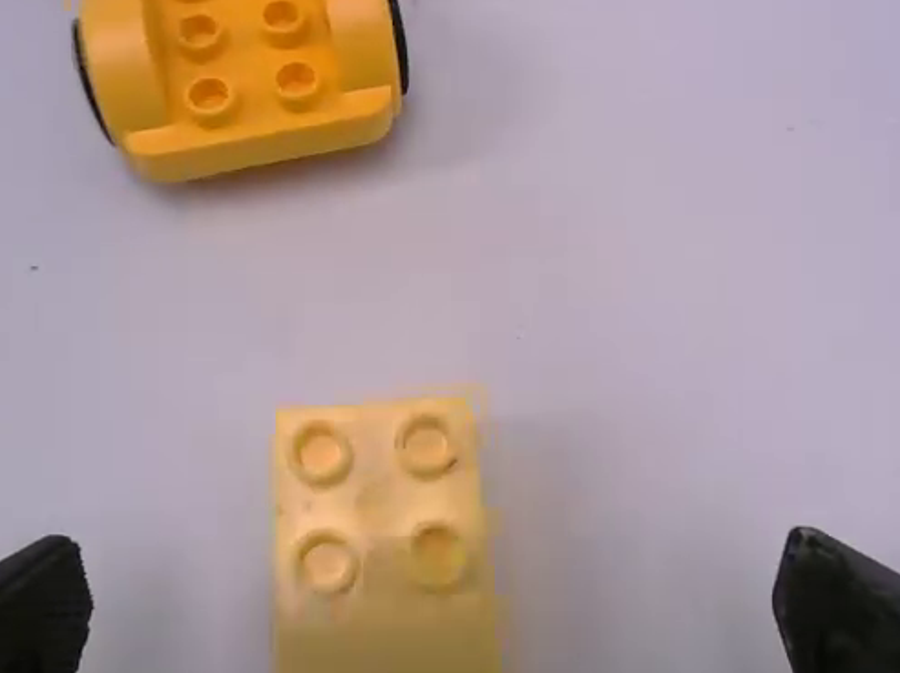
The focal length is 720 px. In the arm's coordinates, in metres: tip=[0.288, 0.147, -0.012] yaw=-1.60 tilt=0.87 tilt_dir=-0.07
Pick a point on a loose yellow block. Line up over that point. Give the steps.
Loose yellow block: at (386, 595)
Spot straight below the gripper: (427, 577)
Error right in the image ≈ -0.006 m
Error up in the image ≈ -0.002 m
Image right, in the arm's axes = (cos(yaw), sin(yaw)) = (cos(-1.60), sin(-1.60)) = (-0.029, -1.000)
Image up, in the arm's axes = (-sin(yaw), cos(yaw)) = (1.000, -0.029)
Move = error right * image right + error up * image up = -0.006 * (-0.029, -1.000) + (-0.002) * (1.000, -0.029) = (-0.002, 0.006) m
New position = tip + move = (0.288, 0.147) + (-0.002, 0.006) = (0.286, 0.153) m
Distance to move = sqrt((-0.002)^2 + 0.006^2) = 0.006 m
Lined up before the move (within 0.02 m)? 0.006 < 0.02, so yes
